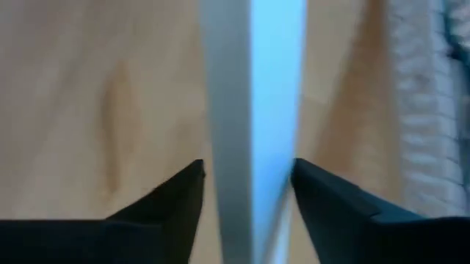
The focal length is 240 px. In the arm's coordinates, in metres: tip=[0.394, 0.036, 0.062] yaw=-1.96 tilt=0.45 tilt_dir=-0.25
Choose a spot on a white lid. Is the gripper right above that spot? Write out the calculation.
White lid: at (252, 110)
Where the gripper would land: (257, 172)
Error right in the image ~ -0.002 m
Error up in the image ~ 0.022 m
Image right, in the arm's axes = (cos(yaw), sin(yaw)) = (cos(-1.96), sin(-1.96)) = (-0.379, -0.925)
Image up, in the arm's axes = (-sin(yaw), cos(yaw)) = (0.925, -0.379)
Move = error right * image right + error up * image up = -0.002 * (-0.379, -0.925) + 0.022 * (0.925, -0.379) = (0.021, -0.006) m
New position = tip + move = (0.394, 0.036) + (0.021, -0.006) = (0.415, 0.030) m
Length of the move = sqrt(0.021**2 + (-0.006)**2) = 0.022 m
Lined up (within 0.02 m)? 0.022 >= 0.02, so no
